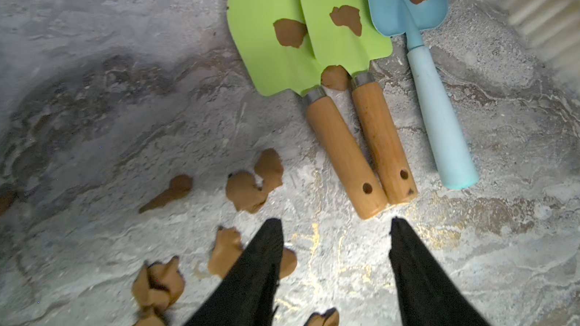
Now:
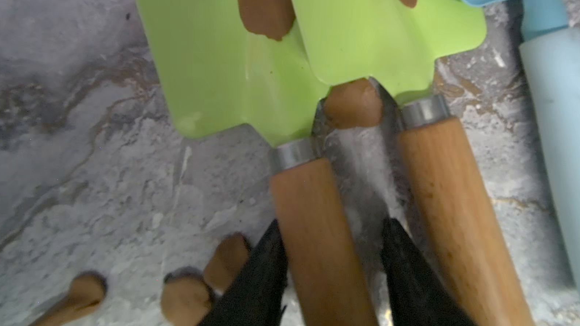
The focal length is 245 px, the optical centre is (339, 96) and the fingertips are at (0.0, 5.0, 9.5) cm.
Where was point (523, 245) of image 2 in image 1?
[416, 150]
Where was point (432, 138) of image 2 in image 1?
[366, 89]
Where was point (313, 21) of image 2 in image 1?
[315, 39]
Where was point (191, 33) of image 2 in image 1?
[256, 42]
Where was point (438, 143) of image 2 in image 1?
[368, 91]
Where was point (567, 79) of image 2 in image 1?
[422, 66]
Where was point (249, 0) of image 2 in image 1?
[281, 30]
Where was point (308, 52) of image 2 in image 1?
[314, 51]
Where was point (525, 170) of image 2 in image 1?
[414, 113]
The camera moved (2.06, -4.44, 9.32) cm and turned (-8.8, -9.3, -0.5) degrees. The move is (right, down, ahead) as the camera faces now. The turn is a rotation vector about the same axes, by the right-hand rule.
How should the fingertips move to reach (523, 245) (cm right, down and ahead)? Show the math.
In image 1: (416, 150)
Lens distortion: small
Without the rotation = (416, 150) rotated by (8.8, 9.3, 0.5) degrees = (460, 115)
Parallax in y = 115 - 245 = -130 px
Pixels from centre = 115 - 96 = 19 px
Depth = (focal length * move down - pixels from centre * move ahead) / parallax = (245 * (-4.44) - 19 * 9.32) / (-130) = (-1087.8 - 177.08) / (-130) = -1264.88 / (-130) = 9.7 cm
Right of the camera ≈ 7.3 cm
Down from the camera ≈ 5.6 cm
From the fingertips = (right, down, depth) - fingertips = (7.3, 5.6, 9.7) - (0.0, 5.0, 9.5) = (7.3, 0.6, 0.2) cm
Between the fingers? no
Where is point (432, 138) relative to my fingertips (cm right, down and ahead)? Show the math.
In image 1: (366, 89)
Lens distortion: small
Without the rotation = (366, 89) rotated by (8.8, 9.3, 0.5) degrees = (408, 50)
Parallax in y = 50 - 138 = -88 px
Pixels from centre = 50 - 96 = -46 px
Depth = (focal length * move down - pixels from centre * move ahead) / parallax = (245 * (-4.44) - (-46) * 9.32) / (-88) = (-1087.8 - (-428.72)) / (-88) = -659.08 / (-88) = 7.5 cm
Right of the camera = (x - centre x) * depth / focal length = (432 - 339) * 7.5 / 245 = 2.8 cm
Down from the camera = (y - centre y) * depth / focal length = (138 - 96) * 7.5 / 245 = 1.3 cm
From the fingertips = (right, down, depth) - fingertips = (2.8, 1.3, 7.5) - (0.0, 5.0, 9.5) = (2.8, -3.7, -2.0) cm
Between the fingers? no
